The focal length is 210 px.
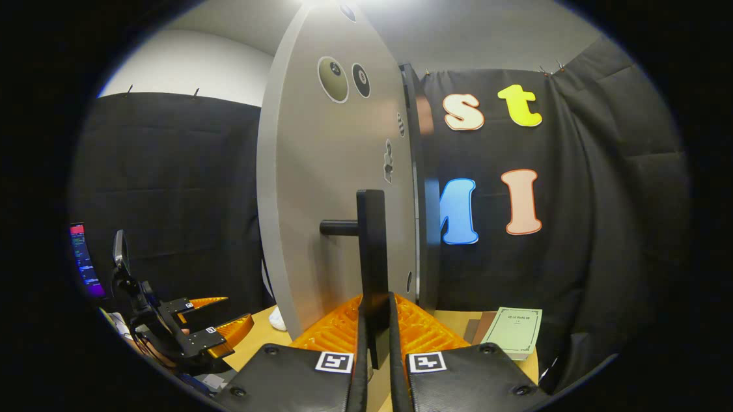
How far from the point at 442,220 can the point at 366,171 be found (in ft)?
2.294

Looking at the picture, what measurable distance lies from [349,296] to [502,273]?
32.65 inches

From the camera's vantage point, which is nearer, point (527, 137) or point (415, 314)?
point (415, 314)

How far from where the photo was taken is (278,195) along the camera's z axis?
9.5cm

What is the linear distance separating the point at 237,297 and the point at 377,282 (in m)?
1.299

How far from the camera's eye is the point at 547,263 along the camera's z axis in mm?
582

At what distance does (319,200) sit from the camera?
0.409ft

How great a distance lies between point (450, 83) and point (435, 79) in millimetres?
83

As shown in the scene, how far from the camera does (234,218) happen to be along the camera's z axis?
0.969m

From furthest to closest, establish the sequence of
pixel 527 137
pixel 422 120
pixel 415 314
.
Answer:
pixel 527 137, pixel 422 120, pixel 415 314

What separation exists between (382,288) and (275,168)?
10.0cm

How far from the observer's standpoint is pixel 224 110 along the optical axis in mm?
985

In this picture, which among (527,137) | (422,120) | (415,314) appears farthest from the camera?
(527,137)

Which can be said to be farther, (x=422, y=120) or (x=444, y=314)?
(x=444, y=314)

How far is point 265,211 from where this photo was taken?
0.313ft

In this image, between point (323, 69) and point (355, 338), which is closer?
point (355, 338)

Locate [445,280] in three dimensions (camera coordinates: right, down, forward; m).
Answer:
(0.340, 0.371, 0.794)

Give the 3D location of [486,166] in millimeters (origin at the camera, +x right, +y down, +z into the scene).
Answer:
(494, -186, 735)

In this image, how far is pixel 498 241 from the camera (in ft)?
2.306

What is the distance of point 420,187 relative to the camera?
390mm

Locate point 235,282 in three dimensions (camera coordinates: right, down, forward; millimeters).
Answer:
(-779, 508, 963)

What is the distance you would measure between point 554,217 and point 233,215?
1.553 m

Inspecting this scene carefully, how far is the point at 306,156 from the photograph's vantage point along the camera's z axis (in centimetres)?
11.4
